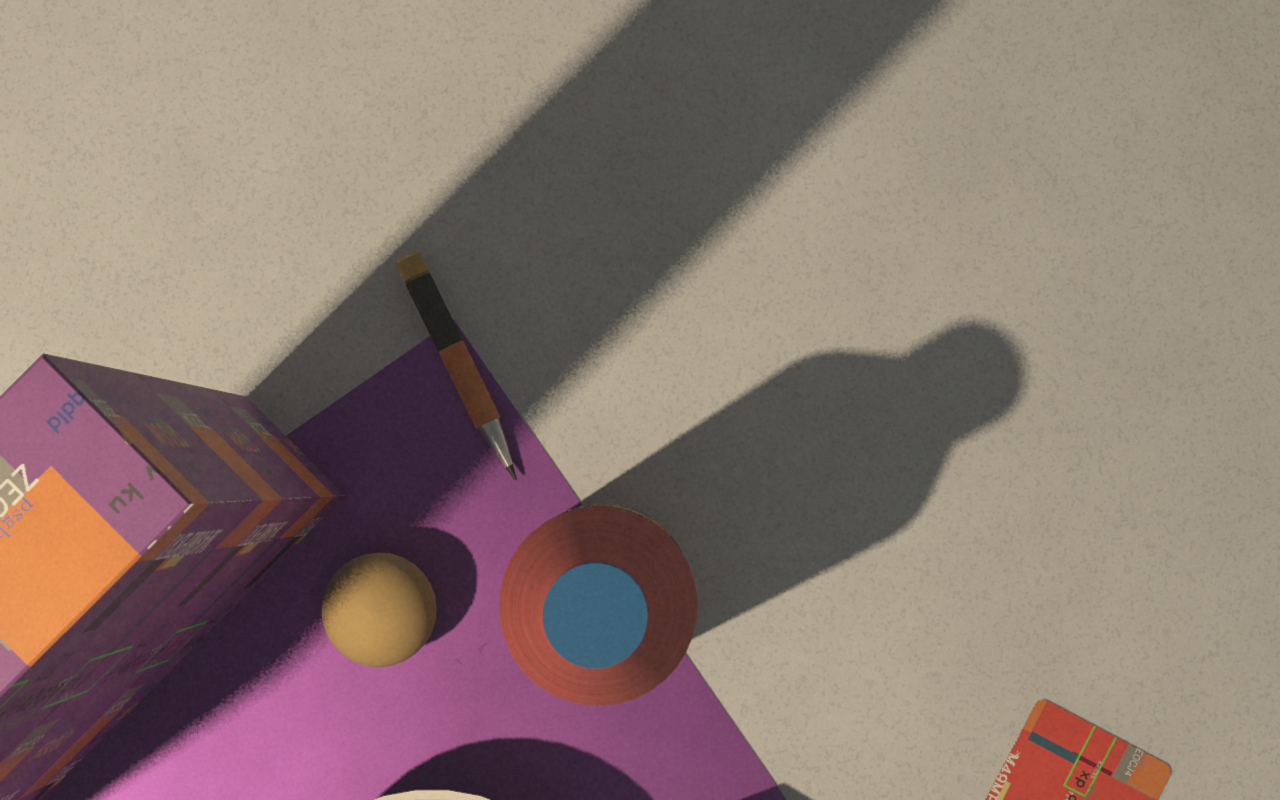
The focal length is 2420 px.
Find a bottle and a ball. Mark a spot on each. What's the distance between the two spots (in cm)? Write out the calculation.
Bottle: at (598, 605), depth ≈ 68.8 cm
Ball: at (378, 610), depth ≈ 82.3 cm
Gap across the image ≈ 7.8 cm
Depth gap = 82.3 - 68.8 = 13.5 cm
Total distance = √(gap across the image² + depth gap²) = √(7.8² + 13.5²) = 15.6 cm
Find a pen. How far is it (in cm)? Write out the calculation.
Pixel: (454, 354)
Edges: (406, 255), (515, 479)
Size in pixels = √((515 - 406)² + (479 - 255)²) = 249 px
Real size ≈ 8.8 cm
Depth = focal length × real size / size in pixels = 2420 × 8.8 / 249 = 85.5 cm
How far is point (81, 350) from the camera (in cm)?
86.7
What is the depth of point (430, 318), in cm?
85.7
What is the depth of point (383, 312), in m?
0.867
